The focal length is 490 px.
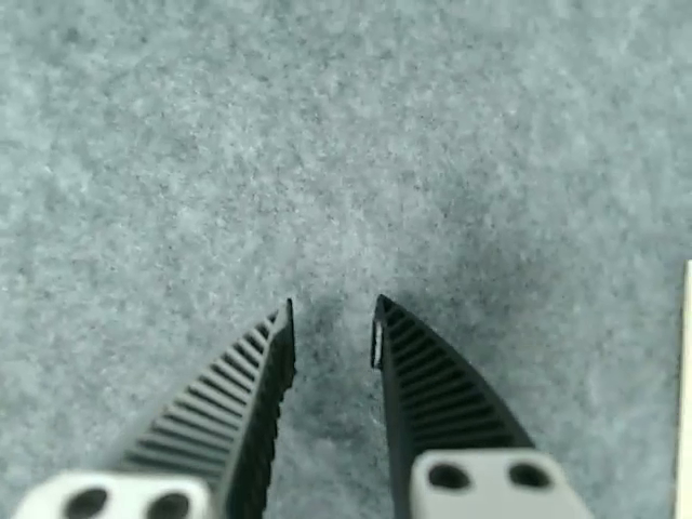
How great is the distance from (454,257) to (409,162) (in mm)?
32

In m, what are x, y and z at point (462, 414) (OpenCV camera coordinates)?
(0.023, 0.029, 0.089)

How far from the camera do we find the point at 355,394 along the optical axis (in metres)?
0.15

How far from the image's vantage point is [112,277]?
5.25 inches

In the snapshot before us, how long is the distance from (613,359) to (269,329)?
0.12 m

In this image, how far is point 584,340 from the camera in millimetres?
157

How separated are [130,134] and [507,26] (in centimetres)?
11.5

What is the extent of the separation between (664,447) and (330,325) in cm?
12.1

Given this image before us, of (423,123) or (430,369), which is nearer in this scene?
(430,369)

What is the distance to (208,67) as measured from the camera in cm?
13.5

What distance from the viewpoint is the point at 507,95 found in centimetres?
15.0

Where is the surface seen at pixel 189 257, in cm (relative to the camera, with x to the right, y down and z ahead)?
(-4.1, 0.1, 13.6)

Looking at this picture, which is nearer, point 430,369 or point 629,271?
point 430,369

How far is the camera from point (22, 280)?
130 mm

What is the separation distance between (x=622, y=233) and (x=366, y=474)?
0.361ft

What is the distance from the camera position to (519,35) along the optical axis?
0.494 feet

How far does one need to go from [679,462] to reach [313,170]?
0.15 m

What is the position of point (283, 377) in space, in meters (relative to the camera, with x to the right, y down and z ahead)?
(-0.013, 0.029, 0.118)

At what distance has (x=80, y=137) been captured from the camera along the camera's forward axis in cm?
13.1

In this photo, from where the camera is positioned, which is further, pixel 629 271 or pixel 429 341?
pixel 629 271

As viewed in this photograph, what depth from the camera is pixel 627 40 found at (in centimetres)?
15.7
